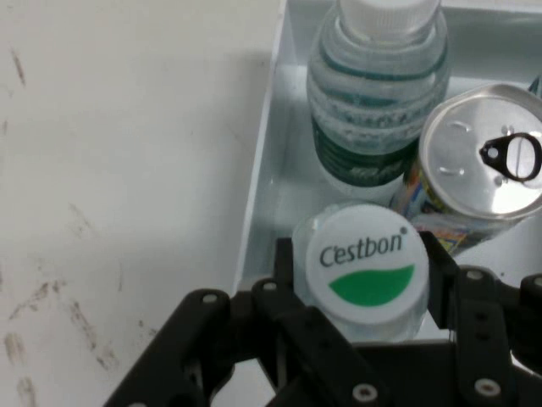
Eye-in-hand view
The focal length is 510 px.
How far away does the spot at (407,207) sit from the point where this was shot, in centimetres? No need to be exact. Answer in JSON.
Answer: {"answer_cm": 23}
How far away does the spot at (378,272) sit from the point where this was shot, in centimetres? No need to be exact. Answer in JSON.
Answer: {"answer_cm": 17}
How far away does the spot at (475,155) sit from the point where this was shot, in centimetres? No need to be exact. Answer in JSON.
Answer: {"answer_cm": 18}
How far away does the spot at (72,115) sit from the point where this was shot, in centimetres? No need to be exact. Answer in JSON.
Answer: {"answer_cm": 36}
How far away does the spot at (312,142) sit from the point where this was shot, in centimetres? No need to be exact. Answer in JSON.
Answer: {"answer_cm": 32}
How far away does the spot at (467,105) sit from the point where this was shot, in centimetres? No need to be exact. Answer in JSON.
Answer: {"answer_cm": 18}
